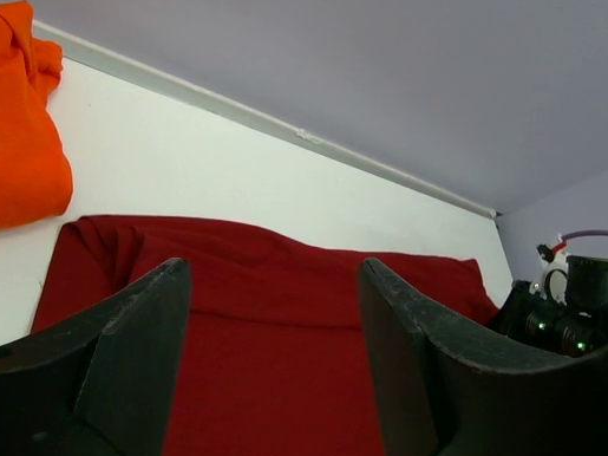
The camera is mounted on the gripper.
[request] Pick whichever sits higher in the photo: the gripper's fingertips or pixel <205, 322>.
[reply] the gripper's fingertips
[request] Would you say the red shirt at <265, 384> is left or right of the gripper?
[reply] left
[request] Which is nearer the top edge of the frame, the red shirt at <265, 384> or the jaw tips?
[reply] the jaw tips
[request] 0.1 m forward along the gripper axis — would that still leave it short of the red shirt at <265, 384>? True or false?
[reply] false
